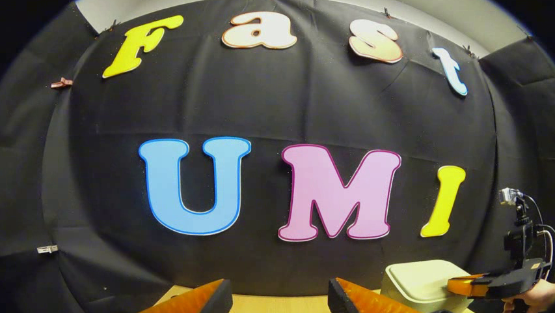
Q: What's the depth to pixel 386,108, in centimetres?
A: The depth is 54.9 centimetres.
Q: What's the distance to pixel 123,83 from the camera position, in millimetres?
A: It's about 526 millimetres away.
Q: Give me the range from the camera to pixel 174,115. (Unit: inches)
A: Depth: 20.4 inches.
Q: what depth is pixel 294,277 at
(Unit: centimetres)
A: Its depth is about 55.2 centimetres.
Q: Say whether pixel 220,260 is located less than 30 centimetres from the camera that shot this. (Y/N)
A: N
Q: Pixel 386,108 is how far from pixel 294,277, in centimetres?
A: Just about 65.8 centimetres.
